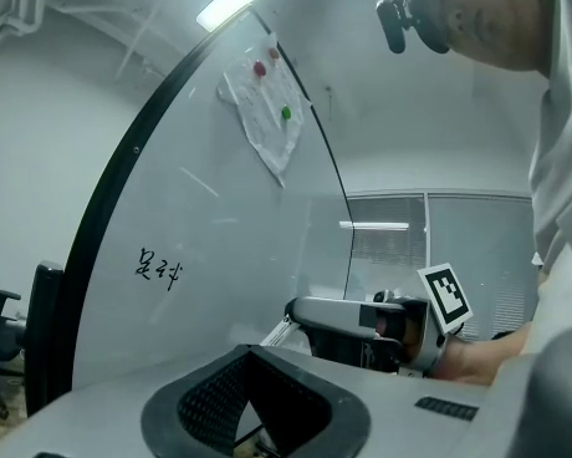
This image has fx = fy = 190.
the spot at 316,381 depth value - 5.9 cm
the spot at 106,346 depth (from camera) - 9.3 cm
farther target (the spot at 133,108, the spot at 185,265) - The spot at 133,108
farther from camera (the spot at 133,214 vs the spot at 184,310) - The spot at 184,310
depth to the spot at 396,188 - 191.5 cm
